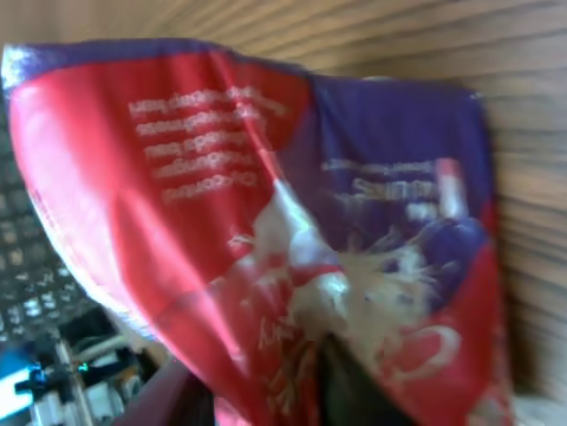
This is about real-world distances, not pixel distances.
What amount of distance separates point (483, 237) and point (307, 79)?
68 mm

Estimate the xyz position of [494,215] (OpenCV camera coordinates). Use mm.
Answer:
(65, 1, 121)

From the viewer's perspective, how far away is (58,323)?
518mm

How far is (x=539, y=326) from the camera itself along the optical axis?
0.404ft

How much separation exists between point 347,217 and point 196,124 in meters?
0.041

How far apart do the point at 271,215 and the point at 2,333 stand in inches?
21.73

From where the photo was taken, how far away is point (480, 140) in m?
0.117

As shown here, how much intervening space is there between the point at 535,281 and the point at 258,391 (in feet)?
0.316

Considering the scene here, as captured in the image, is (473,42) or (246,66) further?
(473,42)

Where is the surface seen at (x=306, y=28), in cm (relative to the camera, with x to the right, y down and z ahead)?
(1.0, -7.9, 16.5)

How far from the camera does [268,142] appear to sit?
3.19 inches

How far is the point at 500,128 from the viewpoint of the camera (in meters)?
0.117

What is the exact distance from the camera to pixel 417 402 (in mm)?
95

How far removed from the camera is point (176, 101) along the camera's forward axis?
0.074m

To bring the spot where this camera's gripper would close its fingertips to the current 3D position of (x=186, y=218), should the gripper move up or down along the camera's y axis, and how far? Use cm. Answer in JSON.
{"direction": "up", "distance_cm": 3.3}

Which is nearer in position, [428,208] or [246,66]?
[246,66]

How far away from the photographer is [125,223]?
0.223 feet

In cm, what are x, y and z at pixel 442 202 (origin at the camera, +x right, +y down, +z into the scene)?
(4.3, -0.3, 10.6)

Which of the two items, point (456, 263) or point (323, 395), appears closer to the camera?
point (323, 395)

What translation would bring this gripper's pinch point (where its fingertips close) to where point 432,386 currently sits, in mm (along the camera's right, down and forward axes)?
(42, 9, 3)

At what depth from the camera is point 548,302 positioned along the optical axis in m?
0.119

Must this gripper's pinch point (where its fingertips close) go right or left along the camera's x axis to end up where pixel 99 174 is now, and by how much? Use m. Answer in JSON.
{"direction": "left", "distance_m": 0.029}

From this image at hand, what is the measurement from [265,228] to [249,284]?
0.038 feet

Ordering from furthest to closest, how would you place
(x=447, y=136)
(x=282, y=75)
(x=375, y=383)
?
(x=447, y=136) → (x=282, y=75) → (x=375, y=383)

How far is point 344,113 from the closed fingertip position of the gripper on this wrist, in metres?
0.063

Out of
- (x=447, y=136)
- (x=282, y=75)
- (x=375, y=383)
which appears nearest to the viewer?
(x=375, y=383)

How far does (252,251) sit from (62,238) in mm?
38
